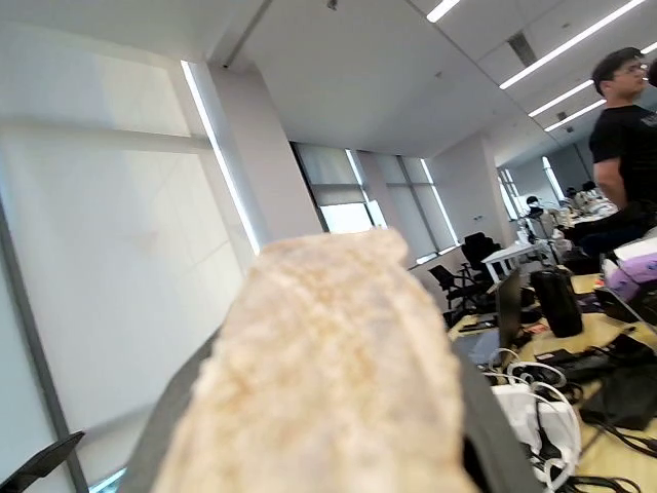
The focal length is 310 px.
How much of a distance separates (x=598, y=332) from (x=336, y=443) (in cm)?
112.2

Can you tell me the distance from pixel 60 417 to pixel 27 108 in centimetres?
135.4

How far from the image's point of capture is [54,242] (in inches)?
52.36

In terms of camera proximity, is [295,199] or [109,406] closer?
[109,406]

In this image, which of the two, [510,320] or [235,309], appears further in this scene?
[510,320]

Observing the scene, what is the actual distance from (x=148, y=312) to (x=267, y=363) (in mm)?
1679

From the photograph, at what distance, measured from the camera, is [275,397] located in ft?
0.20

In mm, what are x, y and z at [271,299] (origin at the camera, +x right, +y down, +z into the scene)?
(-15, 9, 81)

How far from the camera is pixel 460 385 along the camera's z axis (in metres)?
0.07

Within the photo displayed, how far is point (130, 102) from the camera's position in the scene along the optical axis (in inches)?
68.44

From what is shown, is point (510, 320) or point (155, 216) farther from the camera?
point (155, 216)

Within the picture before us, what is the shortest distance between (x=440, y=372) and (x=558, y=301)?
1.11 m

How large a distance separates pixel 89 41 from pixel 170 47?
391 mm

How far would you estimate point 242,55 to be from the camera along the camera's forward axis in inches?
80.14

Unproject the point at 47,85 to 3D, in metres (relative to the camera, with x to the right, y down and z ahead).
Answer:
(-1.344, -0.854, 1.467)

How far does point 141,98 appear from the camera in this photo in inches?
70.40

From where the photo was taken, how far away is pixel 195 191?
6.101 feet

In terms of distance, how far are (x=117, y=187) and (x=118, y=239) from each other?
11.12 inches

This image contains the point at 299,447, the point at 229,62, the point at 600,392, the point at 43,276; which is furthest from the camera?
the point at 229,62

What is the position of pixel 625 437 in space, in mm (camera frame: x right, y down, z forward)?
(458, 266, 470)

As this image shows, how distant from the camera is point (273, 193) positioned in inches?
74.65

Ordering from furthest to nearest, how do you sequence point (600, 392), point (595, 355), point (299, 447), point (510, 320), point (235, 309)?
point (510, 320) → point (595, 355) → point (600, 392) → point (235, 309) → point (299, 447)

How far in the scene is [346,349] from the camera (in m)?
0.07
